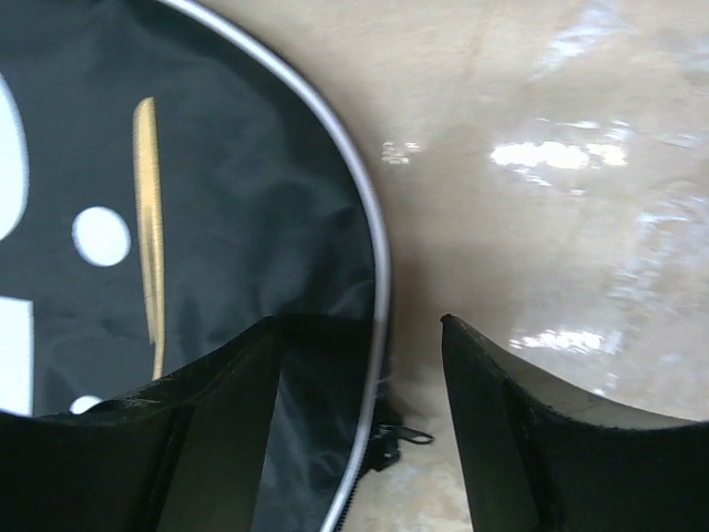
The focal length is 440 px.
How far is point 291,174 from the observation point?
0.483ft

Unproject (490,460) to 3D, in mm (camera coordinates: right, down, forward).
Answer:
(27, 39, 91)

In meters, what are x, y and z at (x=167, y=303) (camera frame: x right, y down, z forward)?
(-0.073, 0.011, 0.162)

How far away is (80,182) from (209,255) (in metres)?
0.054

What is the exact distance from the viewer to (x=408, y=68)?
14.4 centimetres

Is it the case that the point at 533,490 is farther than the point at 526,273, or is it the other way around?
the point at 526,273

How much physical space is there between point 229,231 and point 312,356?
0.177 feet

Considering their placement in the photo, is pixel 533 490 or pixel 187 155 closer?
pixel 533 490

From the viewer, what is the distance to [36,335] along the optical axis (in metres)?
0.170

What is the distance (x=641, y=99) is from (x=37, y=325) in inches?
9.08

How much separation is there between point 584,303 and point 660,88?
0.234 ft

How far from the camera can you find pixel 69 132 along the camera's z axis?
15.2 cm

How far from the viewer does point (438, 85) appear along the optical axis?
14.3cm

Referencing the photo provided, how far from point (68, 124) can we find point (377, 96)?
0.109 meters

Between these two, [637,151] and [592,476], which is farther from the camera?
[637,151]

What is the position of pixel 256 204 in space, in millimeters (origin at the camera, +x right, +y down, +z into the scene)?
(-37, -24, 151)

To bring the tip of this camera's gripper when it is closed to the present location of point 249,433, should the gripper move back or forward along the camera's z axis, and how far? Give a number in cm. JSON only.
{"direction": "back", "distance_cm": 4.0}

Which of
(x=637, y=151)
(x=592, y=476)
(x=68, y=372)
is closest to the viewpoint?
(x=592, y=476)

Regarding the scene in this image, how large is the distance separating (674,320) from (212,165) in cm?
16.7

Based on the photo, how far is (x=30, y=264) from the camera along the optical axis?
0.540ft

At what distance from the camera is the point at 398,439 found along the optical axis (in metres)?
0.174

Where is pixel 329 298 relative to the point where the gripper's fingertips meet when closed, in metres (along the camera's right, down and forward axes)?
(-0.011, -0.009, 0.006)

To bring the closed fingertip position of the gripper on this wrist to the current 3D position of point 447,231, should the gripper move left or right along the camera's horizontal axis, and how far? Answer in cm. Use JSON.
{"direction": "right", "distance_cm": 3.1}

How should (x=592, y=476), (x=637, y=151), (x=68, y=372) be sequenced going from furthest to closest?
(x=68, y=372) > (x=637, y=151) > (x=592, y=476)

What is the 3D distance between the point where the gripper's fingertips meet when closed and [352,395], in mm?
30

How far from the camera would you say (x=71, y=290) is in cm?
16.5

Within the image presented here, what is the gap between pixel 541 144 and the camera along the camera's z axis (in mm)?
142
